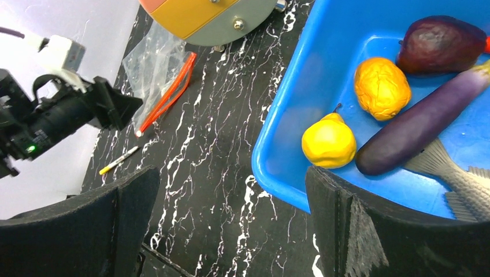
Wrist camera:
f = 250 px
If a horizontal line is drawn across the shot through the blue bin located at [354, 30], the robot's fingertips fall below it.
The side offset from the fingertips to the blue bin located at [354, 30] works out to 175 millimetres to the right.
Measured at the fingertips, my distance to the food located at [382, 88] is 253 millimetres.
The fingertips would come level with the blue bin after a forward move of 276 millimetres.
